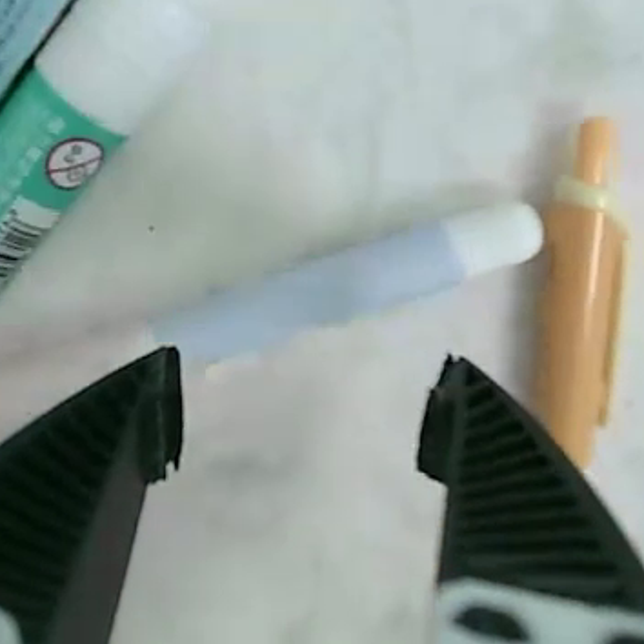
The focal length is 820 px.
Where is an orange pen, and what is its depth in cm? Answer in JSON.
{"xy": [583, 222], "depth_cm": 14.0}
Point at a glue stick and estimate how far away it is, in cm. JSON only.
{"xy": [102, 71], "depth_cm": 13.0}
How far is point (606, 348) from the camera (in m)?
0.154
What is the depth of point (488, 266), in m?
0.151
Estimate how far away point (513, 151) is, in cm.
14.7
